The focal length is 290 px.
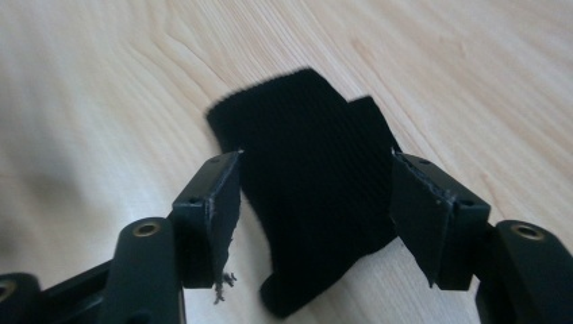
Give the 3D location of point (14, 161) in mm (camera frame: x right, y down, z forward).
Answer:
(-148, 0, 159)

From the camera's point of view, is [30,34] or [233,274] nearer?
[233,274]

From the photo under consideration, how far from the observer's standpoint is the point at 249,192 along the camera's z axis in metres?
0.148

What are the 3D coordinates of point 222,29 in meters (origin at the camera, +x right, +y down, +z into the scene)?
(-0.044, -0.092, 0.203)

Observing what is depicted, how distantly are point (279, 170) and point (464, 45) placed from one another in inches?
6.37

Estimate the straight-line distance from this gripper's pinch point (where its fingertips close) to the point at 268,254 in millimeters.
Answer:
51

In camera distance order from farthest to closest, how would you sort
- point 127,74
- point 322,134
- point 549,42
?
point 549,42, point 127,74, point 322,134

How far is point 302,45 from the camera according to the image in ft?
0.650

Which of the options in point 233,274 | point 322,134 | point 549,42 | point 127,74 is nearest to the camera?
point 233,274

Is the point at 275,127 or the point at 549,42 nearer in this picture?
the point at 275,127

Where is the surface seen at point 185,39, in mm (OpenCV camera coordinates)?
(-68, -83, 198)

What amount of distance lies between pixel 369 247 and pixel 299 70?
4.46 inches

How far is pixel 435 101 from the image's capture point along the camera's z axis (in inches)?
7.15

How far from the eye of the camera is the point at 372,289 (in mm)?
136

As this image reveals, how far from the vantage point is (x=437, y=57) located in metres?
0.197

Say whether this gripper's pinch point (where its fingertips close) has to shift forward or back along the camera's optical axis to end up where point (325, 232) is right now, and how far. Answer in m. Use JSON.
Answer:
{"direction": "forward", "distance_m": 0.018}

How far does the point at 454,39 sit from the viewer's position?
20.4 centimetres

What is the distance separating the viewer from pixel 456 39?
204 millimetres

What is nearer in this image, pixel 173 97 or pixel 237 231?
pixel 237 231

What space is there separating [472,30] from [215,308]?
24.2 centimetres

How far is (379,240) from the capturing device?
0.142 m

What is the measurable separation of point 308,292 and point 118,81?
166 millimetres

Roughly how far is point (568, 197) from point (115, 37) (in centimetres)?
29.0

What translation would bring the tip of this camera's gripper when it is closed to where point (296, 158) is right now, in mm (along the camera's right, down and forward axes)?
(-3, -8, 43)

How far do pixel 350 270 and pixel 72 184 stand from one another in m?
0.150

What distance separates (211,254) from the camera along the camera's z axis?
0.231 ft

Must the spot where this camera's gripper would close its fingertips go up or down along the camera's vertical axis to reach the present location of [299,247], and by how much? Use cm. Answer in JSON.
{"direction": "down", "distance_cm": 3.1}
